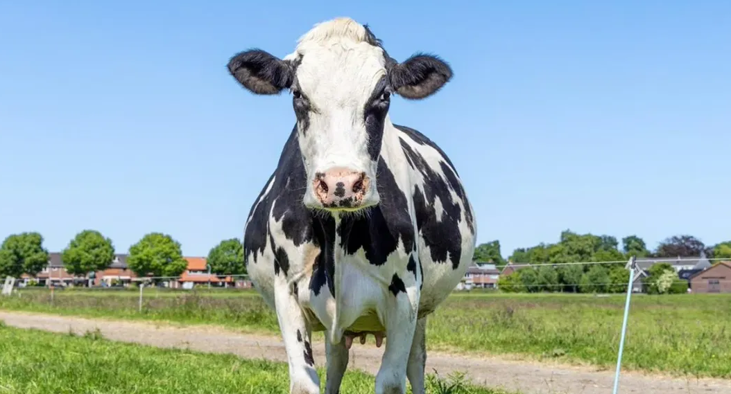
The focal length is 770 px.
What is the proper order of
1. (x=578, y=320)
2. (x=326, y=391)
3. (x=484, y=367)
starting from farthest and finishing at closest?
(x=578, y=320), (x=484, y=367), (x=326, y=391)

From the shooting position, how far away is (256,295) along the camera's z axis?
38.0m

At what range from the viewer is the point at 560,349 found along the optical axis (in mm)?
12974

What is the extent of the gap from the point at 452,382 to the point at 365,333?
3.36 m

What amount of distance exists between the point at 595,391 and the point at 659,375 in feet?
6.18

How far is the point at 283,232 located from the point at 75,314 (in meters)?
22.3

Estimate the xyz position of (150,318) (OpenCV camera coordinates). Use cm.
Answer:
(-603, 340, 2160)

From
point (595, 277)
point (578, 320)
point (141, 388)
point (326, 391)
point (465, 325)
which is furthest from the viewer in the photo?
point (595, 277)

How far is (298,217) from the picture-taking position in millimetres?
4717

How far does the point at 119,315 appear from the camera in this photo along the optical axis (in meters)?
23.2

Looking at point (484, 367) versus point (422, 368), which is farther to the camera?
point (484, 367)

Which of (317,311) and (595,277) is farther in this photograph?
(595,277)

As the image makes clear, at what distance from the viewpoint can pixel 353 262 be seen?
4.55 meters

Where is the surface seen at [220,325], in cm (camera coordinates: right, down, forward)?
(-359, 317, 1904)

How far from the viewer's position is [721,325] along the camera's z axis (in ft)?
67.3

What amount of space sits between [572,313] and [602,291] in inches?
649

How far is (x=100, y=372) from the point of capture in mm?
7928

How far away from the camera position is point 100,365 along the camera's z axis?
880 cm

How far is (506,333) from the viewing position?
1534 centimetres

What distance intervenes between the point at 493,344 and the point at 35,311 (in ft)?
63.4

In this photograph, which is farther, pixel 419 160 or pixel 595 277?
pixel 595 277

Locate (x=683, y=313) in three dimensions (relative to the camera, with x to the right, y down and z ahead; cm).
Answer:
(1250, 458, 3023)

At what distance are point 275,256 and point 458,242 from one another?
1699 mm
